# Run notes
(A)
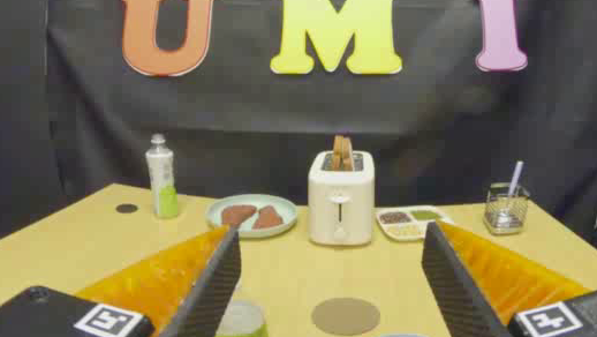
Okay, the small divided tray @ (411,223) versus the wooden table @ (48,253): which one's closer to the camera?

the wooden table

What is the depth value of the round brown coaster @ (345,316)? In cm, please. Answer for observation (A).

around 48.4 cm

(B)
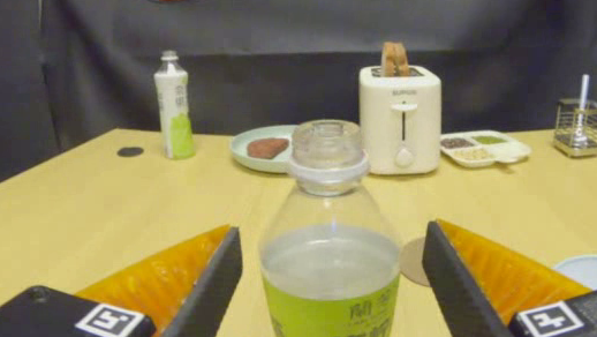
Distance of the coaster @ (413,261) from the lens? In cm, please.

around 34.3 cm

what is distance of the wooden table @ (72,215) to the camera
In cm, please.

around 41.0 cm

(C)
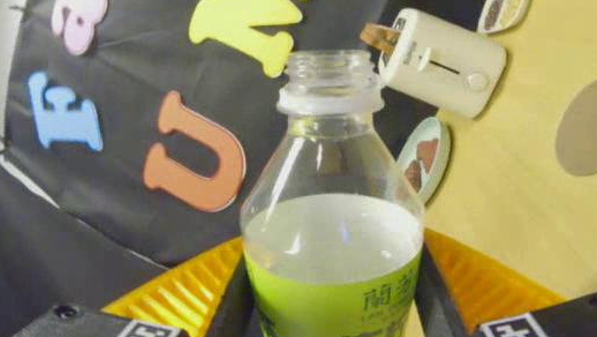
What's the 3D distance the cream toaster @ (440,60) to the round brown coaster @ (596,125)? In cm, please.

around 23.2 cm

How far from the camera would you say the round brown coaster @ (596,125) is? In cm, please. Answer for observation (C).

around 26.5 cm

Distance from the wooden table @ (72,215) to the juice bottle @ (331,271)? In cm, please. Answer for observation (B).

around 41.1 cm

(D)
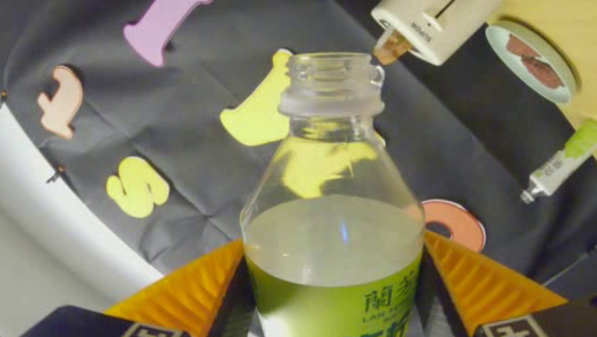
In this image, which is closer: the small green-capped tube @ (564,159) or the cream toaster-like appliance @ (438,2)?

the cream toaster-like appliance

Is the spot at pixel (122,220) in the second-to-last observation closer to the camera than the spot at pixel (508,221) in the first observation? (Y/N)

N

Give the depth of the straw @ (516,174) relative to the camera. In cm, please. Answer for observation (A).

around 71.1 cm

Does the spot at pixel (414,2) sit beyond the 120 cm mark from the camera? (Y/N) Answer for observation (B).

N

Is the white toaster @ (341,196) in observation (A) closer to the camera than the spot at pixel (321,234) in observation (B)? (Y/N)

N

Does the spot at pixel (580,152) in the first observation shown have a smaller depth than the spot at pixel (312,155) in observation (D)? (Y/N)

N

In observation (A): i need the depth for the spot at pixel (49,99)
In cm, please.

around 91.5 cm

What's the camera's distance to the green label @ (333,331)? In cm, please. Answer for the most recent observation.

around 10.7 cm

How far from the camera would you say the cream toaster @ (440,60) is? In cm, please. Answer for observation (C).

around 43.5 cm

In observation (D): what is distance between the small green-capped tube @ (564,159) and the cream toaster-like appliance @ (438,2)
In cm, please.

around 38.7 cm

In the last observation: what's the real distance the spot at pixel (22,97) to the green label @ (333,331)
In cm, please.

around 148.8 cm

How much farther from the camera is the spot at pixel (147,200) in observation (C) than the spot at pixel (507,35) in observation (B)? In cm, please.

29.3 cm

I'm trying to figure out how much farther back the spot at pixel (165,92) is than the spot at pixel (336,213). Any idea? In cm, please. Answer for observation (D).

around 79.6 cm

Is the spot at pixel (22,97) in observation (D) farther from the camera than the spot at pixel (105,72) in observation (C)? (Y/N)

Y

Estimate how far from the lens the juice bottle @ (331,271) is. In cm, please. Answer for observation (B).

around 13.2 cm

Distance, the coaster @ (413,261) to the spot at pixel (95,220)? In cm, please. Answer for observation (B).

around 36.4 cm

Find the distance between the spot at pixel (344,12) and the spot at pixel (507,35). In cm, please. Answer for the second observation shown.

around 39.3 cm

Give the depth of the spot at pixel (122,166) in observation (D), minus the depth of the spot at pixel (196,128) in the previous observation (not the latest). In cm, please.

15.8 cm

